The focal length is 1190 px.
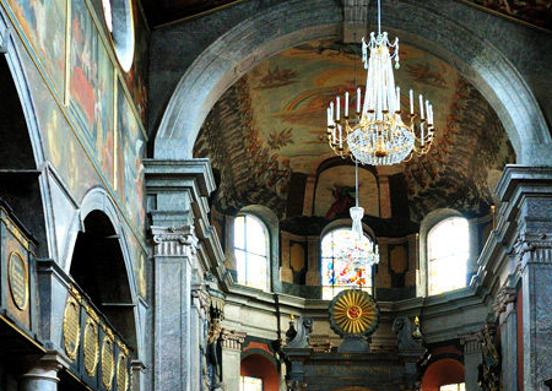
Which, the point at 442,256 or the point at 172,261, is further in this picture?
the point at 442,256

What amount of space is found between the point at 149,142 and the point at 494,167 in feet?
29.8

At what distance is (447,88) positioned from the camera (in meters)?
26.0

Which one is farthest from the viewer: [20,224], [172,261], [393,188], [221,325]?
[393,188]

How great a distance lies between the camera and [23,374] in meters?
13.9

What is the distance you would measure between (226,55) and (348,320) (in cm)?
921

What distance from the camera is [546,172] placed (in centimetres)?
2112

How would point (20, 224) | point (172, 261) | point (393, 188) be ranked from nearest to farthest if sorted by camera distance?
point (20, 224), point (172, 261), point (393, 188)

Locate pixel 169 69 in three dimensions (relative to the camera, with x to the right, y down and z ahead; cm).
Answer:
(-194, -231, 2224)

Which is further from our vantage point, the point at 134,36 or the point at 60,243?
the point at 134,36

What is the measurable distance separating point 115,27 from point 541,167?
7.79 metres

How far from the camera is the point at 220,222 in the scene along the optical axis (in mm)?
30024

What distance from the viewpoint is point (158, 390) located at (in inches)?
808

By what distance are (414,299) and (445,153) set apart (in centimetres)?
418

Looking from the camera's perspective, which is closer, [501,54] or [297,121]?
[501,54]

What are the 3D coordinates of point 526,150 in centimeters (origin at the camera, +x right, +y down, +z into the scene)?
(456, -83, 2145)

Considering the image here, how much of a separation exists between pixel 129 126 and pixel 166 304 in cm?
321

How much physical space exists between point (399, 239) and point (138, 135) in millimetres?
12704

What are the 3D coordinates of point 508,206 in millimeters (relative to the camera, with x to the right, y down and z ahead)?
(4364, 200, 22124)

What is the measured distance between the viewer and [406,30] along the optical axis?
73.6 feet

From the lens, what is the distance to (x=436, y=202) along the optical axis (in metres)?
31.3

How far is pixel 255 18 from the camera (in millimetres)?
22394

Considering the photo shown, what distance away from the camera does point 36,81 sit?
13851 millimetres
